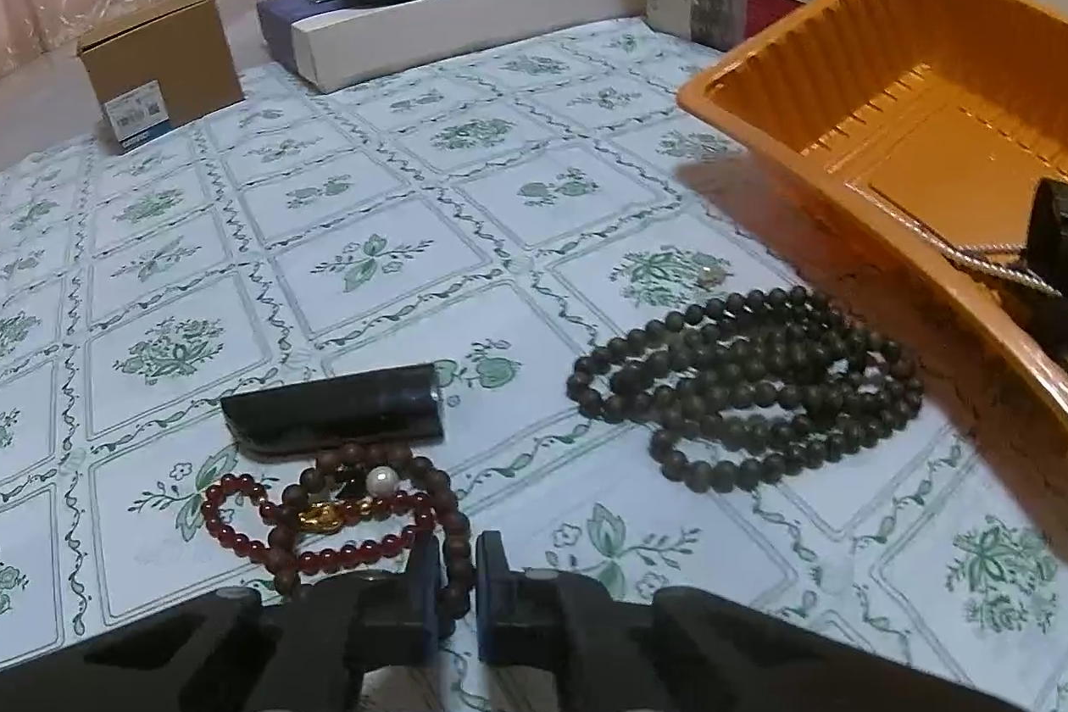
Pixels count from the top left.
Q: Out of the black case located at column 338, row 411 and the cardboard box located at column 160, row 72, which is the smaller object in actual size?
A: The black case
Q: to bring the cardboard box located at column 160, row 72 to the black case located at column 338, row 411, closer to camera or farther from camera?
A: Closer
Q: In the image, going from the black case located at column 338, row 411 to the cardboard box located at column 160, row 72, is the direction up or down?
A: Up
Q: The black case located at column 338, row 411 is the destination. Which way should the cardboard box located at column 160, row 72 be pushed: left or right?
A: Right
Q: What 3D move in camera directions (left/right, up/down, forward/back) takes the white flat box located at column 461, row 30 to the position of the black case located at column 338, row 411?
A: Left: 39 millimetres, down: 317 millimetres, back: 283 millimetres
